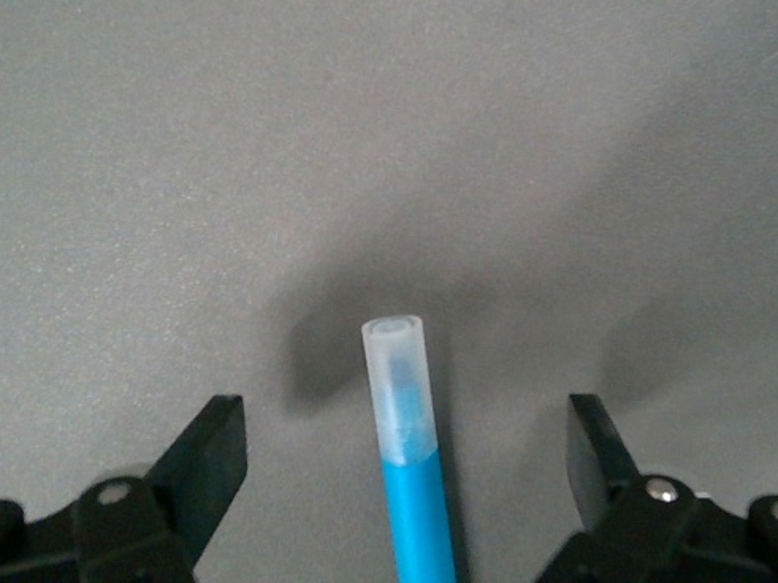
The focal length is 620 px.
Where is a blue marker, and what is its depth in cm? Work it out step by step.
Pixel: (392, 341)
Edge pixels: (380, 455), (438, 447)
Span in pixels = sqrt((438 - 380)^2 + (455 - 447)^2) = 59 px
Actual span ≈ 1.5 cm
Distance from the camera = focal length * actual span / span in pixels = 620 * 1.5 / 59 = 15.8 cm
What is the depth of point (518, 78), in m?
0.150
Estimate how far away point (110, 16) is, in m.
0.149
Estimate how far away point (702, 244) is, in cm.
15.6
